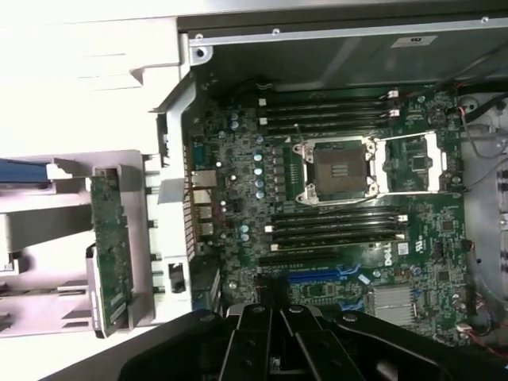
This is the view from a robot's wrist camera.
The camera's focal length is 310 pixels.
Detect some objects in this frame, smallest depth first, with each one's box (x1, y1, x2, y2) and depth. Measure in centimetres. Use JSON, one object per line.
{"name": "blue plastic part", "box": [192, 301, 205, 310], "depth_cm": 23.9}
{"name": "green expansion card", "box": [87, 169, 133, 338], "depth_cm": 30.2}
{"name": "blue plastic part", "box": [0, 159, 49, 183], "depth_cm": 30.4}
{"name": "blue plastic part", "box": [192, 142, 205, 168], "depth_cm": 34.1}
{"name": "metal CPU socket", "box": [314, 146, 368, 195], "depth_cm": 34.9}
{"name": "blue plastic part", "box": [287, 264, 361, 284], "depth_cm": 35.0}
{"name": "green computer motherboard", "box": [187, 87, 472, 344], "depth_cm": 35.1}
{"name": "silver heatsink", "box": [374, 285, 414, 326], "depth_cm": 35.1}
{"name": "blue plastic part", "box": [339, 299, 364, 311], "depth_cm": 35.5}

